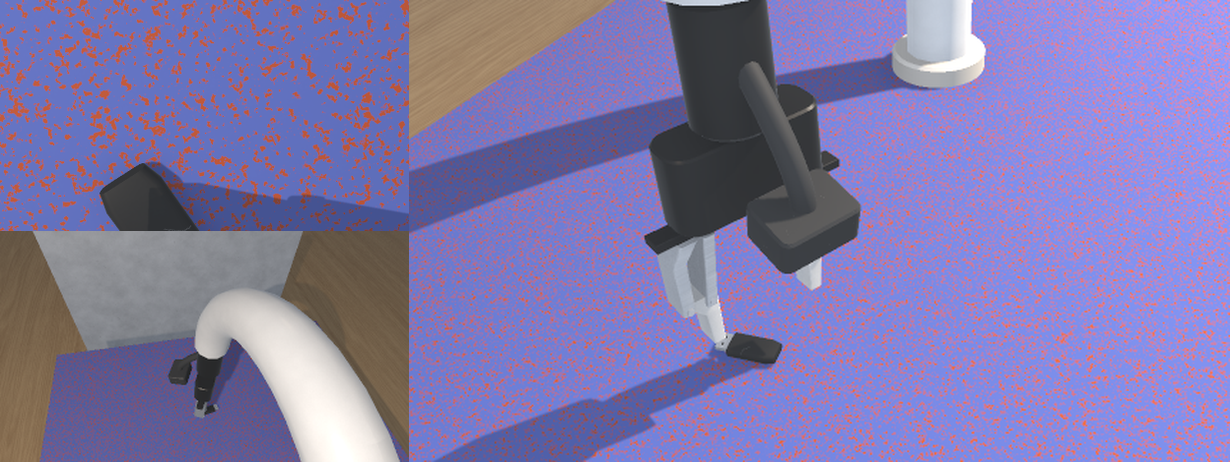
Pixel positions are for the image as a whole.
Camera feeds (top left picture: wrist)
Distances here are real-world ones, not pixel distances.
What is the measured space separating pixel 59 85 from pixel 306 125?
7.3 cm

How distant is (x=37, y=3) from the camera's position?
128mm

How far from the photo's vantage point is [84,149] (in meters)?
0.140

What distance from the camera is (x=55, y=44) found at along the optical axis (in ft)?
0.432

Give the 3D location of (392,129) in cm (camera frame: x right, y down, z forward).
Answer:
(5.4, 0.4, 15.0)

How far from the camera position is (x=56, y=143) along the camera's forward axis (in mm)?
139

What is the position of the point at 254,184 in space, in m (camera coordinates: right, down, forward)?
(0.014, 0.021, 0.149)

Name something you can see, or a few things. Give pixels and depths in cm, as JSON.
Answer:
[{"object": "plug", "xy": [160, 230], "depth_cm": 14.1}]

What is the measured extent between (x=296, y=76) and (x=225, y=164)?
0.108ft

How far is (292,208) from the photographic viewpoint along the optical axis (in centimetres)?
15.3

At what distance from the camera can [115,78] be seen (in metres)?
0.136

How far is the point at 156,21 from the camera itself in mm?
134

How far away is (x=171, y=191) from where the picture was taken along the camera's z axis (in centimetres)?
14.3
